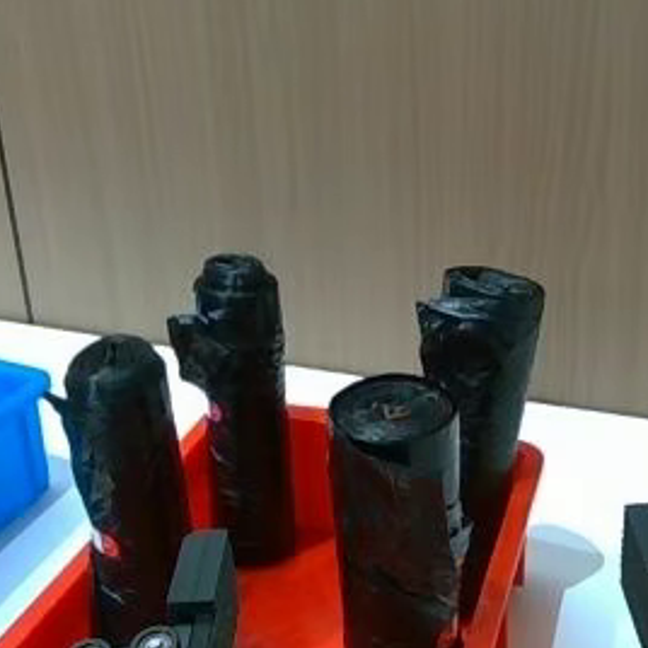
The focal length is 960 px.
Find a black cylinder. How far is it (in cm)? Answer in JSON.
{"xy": [402, 535], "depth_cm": 31.7}
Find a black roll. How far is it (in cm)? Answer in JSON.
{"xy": [226, 344], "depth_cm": 44.1}
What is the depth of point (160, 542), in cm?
37.2
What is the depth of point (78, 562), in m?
0.39
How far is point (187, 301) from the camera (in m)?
0.71
